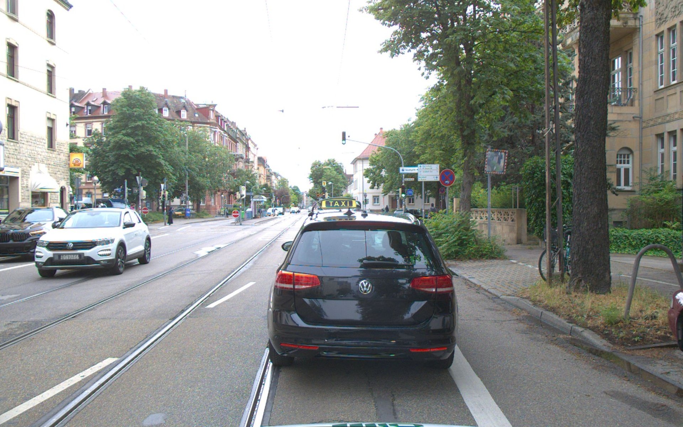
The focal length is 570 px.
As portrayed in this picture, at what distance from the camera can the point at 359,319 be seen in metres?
4.69

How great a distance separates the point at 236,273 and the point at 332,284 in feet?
30.7

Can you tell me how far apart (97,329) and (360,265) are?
13.9ft

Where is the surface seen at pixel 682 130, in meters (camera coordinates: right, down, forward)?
(13.22, -3.01, 22.65)

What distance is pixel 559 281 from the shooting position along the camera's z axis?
9.70 metres

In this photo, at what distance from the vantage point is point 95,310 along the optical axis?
8.63m

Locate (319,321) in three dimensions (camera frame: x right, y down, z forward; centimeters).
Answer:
(-23, 87, 472)

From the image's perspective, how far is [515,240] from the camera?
24.0m

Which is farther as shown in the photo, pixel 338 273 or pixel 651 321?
pixel 651 321

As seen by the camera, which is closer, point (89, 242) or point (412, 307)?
point (412, 307)

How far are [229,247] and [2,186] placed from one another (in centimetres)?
2018

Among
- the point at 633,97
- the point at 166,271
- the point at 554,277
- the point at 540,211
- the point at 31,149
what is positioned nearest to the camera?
the point at 554,277

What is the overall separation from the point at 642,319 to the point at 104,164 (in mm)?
59883

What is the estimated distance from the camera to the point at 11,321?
7.84m

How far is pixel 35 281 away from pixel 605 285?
11.3 metres

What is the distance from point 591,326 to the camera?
7.56 metres

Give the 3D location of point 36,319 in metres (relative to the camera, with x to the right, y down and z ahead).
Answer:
(-4.27, 1.44, 7.89)

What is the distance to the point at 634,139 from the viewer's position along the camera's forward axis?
998 inches

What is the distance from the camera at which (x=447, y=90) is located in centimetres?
1863

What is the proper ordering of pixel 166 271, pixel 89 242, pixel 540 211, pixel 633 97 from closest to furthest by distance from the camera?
1. pixel 89 242
2. pixel 166 271
3. pixel 540 211
4. pixel 633 97

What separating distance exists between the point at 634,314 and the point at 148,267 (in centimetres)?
1138

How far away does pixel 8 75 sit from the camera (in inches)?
1308

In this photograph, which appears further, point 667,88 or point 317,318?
point 667,88
